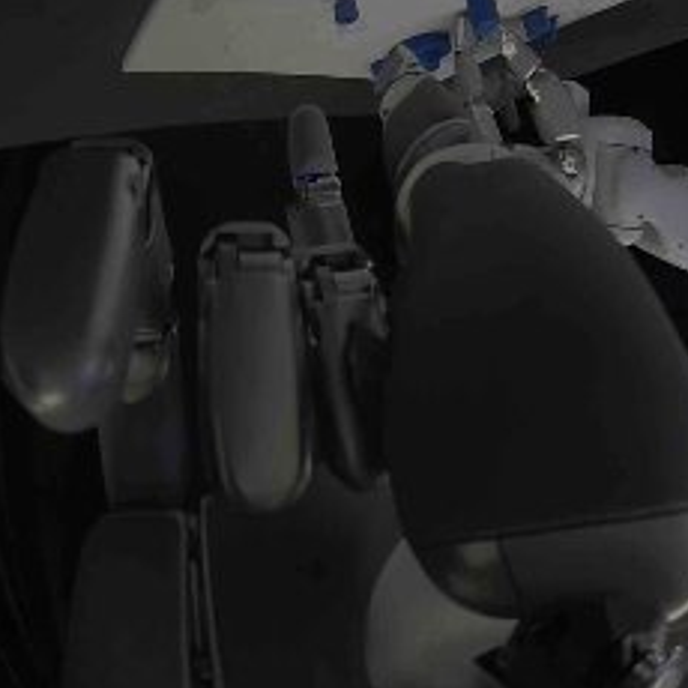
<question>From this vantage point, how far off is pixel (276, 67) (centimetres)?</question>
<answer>28.8 cm</answer>
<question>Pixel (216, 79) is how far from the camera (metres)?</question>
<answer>0.290 m</answer>
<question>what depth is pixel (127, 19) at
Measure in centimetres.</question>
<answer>17.9 cm</answer>
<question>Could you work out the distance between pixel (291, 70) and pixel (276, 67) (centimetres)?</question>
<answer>1.9 cm</answer>
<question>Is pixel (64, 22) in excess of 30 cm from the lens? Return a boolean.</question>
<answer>False</answer>
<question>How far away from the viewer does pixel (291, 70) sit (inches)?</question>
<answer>11.9 in</answer>
